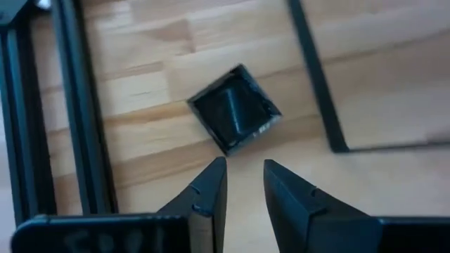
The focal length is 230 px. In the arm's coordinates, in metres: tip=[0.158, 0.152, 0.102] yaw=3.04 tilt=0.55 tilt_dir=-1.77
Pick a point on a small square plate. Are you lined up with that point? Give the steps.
Small square plate: at (235, 108)
Where the gripper would land: (231, 171)
Offset right in the picture ≈ 0.003 m
Offset up in the picture ≈ 0.059 m
Picture right, in the arm's axes = (cos(yaw), sin(yaw)) = (cos(3.04), sin(3.04)) = (-0.995, 0.101)
Picture up, in the arm's axes = (-sin(yaw), cos(yaw)) = (-0.101, -0.995)
Move = offset right × picture right + offset up × picture up = 0.003 × (-0.995, 0.101) + 0.059 × (-0.101, -0.995) = (-0.009, -0.058) m
Goal = tip + move = (0.158, 0.152) + (-0.009, -0.058) = (0.149, 0.094) m
Length of the move = √((-0.009)² + (-0.058)²) = 0.059 m
Lined up (within 0.02 m)? 0.059 ≥ 0.02, so no
